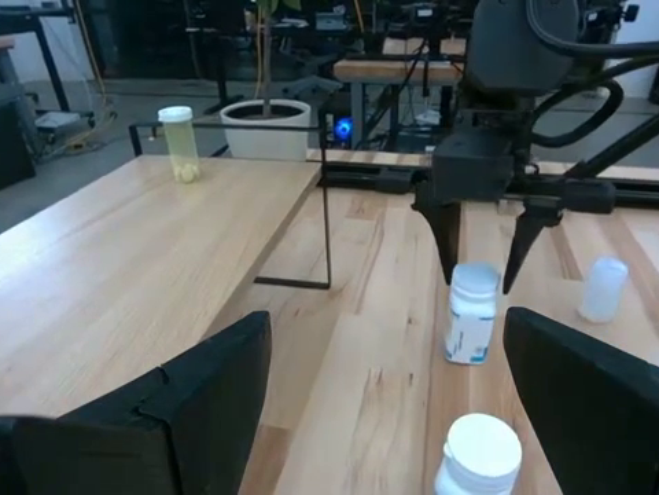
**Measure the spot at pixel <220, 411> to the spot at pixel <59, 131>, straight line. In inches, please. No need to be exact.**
168 inches.

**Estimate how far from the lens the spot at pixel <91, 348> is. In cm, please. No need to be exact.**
22 centimetres.

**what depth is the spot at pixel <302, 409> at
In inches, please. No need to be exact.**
14 inches.

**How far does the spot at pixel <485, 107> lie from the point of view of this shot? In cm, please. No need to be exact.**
31 centimetres.

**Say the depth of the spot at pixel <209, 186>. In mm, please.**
394 millimetres.

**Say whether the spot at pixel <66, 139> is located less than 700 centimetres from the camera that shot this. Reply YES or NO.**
YES.

